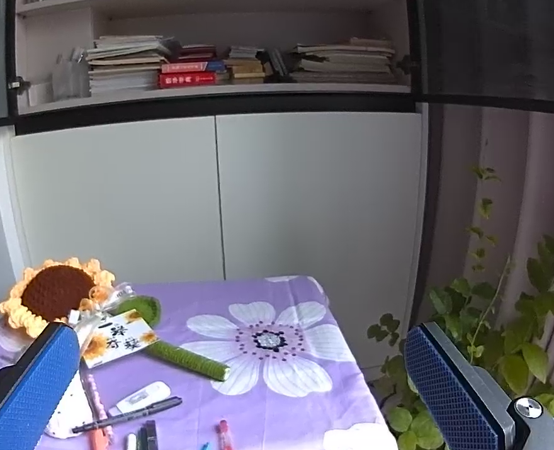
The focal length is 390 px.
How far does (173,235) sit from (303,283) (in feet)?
1.177

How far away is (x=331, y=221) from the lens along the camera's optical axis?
961mm

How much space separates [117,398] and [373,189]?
0.754m

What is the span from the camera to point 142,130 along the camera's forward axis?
82.1cm

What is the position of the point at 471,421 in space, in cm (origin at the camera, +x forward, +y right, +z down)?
(7.3, 4.6, 4.5)

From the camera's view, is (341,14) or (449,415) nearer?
(449,415)

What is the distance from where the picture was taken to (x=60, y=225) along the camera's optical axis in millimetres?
852

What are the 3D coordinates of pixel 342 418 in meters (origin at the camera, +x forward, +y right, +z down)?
(0.400, 0.078, 0.219)

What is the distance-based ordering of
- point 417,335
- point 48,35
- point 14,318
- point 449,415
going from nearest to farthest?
1. point 449,415
2. point 417,335
3. point 14,318
4. point 48,35

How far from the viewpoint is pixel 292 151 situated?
891 mm

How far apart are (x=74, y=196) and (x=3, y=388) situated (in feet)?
2.895

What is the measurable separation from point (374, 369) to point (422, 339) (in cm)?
114.9

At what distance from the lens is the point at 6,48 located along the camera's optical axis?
698mm

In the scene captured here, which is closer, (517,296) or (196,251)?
(517,296)

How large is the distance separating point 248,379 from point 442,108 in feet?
2.733

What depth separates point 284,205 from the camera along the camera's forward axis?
0.929 metres

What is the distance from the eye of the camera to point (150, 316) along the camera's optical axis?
0.584 m

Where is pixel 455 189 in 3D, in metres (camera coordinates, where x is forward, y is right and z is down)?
(0.921, 0.460, -0.086)

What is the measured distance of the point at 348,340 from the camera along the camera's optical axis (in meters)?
1.084

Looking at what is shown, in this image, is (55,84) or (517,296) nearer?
(517,296)

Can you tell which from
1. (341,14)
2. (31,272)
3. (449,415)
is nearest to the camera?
(449,415)

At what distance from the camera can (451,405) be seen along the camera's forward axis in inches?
3.26

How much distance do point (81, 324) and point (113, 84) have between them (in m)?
0.607
